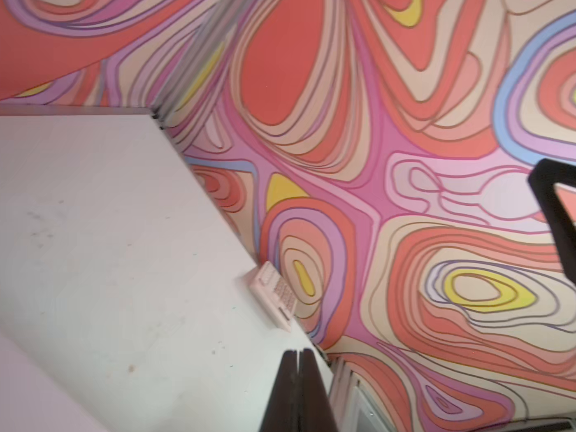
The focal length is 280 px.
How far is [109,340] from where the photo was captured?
364 mm

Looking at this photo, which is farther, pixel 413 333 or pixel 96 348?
pixel 413 333

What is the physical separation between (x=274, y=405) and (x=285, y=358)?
1.8cm

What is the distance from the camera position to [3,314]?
1.006 feet

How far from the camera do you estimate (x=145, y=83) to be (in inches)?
23.66

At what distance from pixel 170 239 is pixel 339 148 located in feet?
1.192

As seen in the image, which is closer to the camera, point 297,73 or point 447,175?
point 447,175

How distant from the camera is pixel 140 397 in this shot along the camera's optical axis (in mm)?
357

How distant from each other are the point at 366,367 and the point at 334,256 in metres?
0.286

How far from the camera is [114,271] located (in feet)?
1.347

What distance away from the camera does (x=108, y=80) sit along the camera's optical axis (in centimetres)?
53.0

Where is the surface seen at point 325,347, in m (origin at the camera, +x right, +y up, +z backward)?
(0.098, -0.320, -0.720)

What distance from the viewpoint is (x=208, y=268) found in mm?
537

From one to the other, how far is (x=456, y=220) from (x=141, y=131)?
65.5 centimetres

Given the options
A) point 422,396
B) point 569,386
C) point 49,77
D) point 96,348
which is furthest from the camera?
point 422,396

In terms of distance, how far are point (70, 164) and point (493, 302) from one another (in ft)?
2.568

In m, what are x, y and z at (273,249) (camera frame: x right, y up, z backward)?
(-0.034, -0.079, -0.692)

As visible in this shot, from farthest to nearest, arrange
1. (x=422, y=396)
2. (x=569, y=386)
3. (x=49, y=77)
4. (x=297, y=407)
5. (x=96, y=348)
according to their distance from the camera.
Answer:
(x=422, y=396) > (x=569, y=386) > (x=49, y=77) > (x=96, y=348) > (x=297, y=407)

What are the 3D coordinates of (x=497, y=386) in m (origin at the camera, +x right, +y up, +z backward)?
(0.441, -0.334, -0.575)

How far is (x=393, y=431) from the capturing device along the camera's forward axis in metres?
0.704

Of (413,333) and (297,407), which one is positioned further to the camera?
(413,333)

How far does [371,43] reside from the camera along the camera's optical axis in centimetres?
48.6

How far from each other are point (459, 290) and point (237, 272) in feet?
1.481
